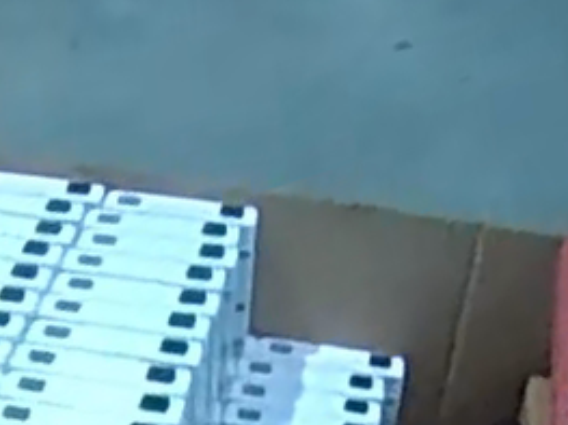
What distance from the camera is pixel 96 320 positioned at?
676mm

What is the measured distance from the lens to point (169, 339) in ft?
2.189

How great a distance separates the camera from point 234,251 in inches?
29.10

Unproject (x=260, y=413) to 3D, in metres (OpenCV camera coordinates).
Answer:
(-0.013, 0.110, 0.762)

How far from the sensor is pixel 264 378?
78.8 cm

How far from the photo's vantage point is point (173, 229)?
748mm

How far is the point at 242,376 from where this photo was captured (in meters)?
0.787

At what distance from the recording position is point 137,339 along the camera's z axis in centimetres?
66.8

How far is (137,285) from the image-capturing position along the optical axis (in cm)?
70.4

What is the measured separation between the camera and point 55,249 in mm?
723
